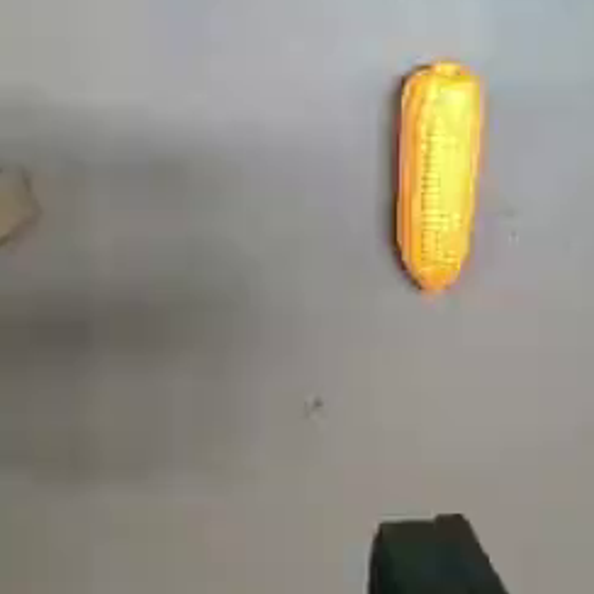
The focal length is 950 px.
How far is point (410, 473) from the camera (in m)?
0.61
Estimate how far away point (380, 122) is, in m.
0.57
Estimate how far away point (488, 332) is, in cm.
59.2
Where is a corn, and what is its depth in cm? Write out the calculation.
Location: (439, 103)
Edge pixels: (436, 291), (443, 64)
Size in pixels = √((443 − 436)² + (291 − 64)²) = 227 px
Actual size ≈ 13.3 cm
Depth = focal length × actual size ÷ size in pixels = 950 × 13.3 ÷ 227 = 55.7 cm
